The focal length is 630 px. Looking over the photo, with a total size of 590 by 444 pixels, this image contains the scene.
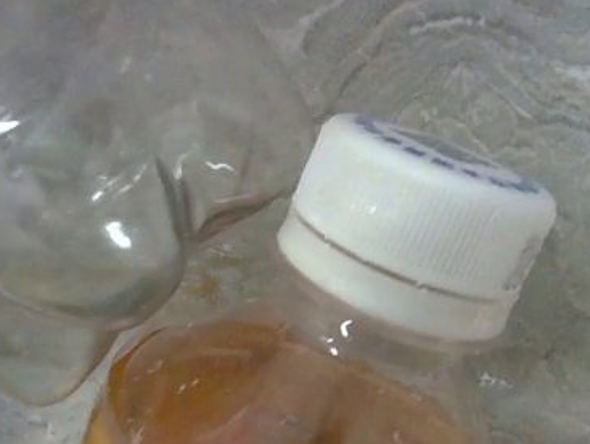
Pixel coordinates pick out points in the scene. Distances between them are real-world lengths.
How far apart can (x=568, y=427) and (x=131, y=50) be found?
0.350 feet

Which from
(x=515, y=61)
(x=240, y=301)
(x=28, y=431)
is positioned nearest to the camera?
(x=515, y=61)

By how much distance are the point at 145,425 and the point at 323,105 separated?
6.4 centimetres

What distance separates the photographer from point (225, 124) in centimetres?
11.6

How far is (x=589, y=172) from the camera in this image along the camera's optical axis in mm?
105

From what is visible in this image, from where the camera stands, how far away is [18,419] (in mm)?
145

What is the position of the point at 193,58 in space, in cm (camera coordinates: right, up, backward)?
(-1.8, 2.9, -11.5)

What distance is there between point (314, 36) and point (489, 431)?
7.9 cm

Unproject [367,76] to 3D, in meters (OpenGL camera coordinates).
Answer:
(0.012, 0.024, -0.109)

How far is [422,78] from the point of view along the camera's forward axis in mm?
107

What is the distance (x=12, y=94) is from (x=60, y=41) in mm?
13

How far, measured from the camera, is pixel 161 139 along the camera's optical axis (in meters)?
0.116

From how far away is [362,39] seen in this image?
108 millimetres

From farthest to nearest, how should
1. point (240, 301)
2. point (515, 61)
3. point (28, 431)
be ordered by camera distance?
point (28, 431)
point (240, 301)
point (515, 61)

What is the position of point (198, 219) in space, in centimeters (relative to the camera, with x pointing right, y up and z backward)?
(-1.8, 0.0, -11.7)

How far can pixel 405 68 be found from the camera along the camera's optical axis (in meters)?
0.107

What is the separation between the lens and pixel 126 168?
116mm

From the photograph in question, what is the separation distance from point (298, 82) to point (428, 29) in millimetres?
23

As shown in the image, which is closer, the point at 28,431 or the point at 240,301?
the point at 240,301

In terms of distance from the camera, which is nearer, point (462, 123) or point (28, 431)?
point (462, 123)

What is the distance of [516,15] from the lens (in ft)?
0.335
